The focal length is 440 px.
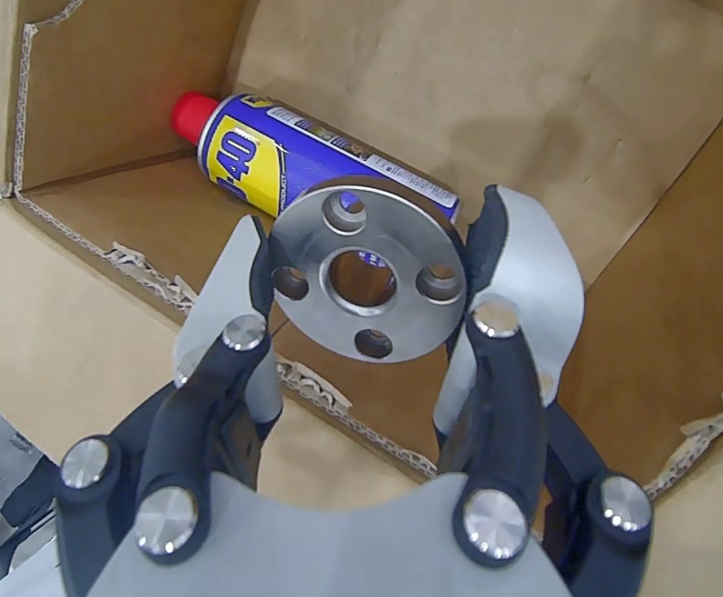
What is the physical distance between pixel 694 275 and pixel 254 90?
0.281 m

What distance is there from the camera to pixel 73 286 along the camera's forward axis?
199 mm

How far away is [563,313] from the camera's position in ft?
0.275

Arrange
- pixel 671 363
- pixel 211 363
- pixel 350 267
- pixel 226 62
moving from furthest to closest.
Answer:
pixel 226 62
pixel 671 363
pixel 350 267
pixel 211 363

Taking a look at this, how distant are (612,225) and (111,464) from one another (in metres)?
0.274

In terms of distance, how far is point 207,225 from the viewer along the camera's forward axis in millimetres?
247

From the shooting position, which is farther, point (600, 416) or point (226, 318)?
point (600, 416)

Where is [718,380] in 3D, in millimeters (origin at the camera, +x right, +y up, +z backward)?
(118, -28, -146)

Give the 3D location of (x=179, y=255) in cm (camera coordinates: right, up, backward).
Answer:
(-9.5, 2.1, -21.9)

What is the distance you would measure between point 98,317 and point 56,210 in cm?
6.1

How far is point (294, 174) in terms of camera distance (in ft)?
0.793

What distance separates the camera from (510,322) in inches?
3.08

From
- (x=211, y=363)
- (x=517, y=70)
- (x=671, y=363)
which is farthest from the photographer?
(x=517, y=70)

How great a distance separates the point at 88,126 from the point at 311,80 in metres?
0.139

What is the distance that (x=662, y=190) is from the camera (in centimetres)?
23.9

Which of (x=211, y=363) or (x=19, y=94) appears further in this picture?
(x=19, y=94)

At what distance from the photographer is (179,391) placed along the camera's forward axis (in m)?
0.082

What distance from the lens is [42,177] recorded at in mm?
210

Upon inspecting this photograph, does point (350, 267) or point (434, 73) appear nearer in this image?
point (350, 267)

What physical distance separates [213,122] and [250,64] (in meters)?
0.071

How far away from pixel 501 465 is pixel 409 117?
0.242 m

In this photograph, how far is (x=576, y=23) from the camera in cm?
21.4

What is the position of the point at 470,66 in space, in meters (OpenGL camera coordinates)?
(0.064, 0.136, -0.241)
